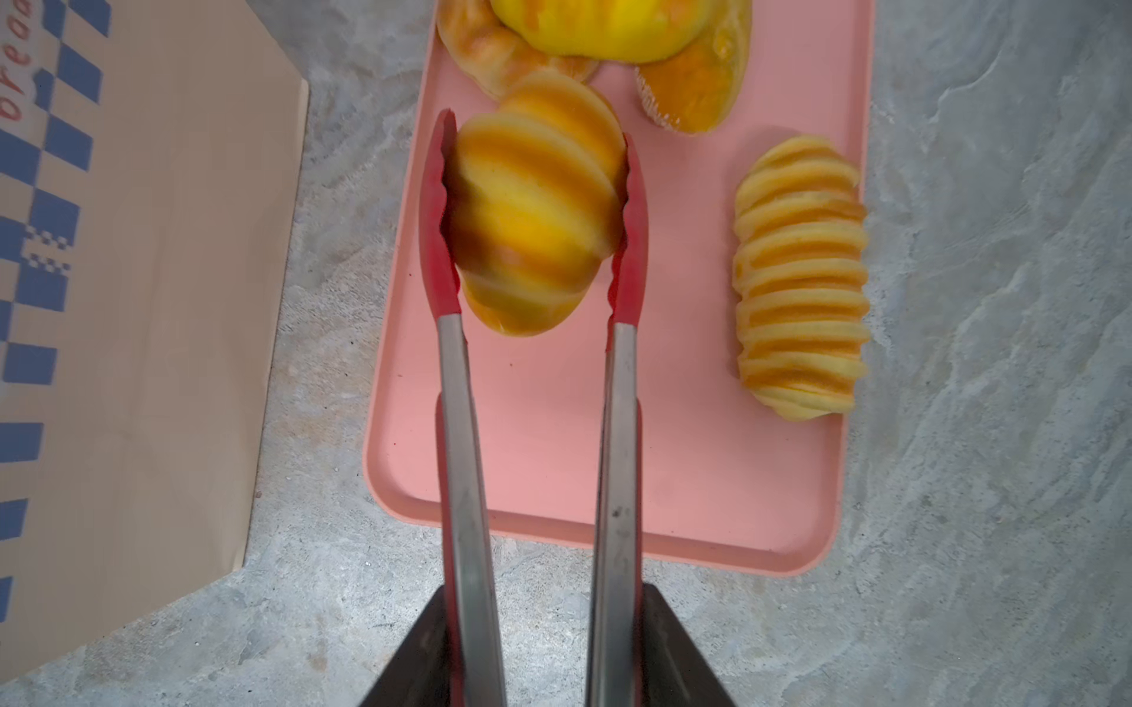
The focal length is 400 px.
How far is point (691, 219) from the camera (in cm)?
24.4
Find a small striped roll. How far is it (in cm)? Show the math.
Position in the image: (799, 276)
Opposite edges: (798, 137), (803, 420)
Span in the image = sqrt((803 - 798)**2 + (420 - 137)**2) = 283 px
Real span ~ 14.3 cm
Depth = focal length * real span / span in the image = 400 * 14.3 / 283 = 20.2 cm
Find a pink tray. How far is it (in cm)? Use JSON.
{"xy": [740, 472], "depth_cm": 23.3}
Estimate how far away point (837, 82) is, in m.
0.251
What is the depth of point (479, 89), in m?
0.245
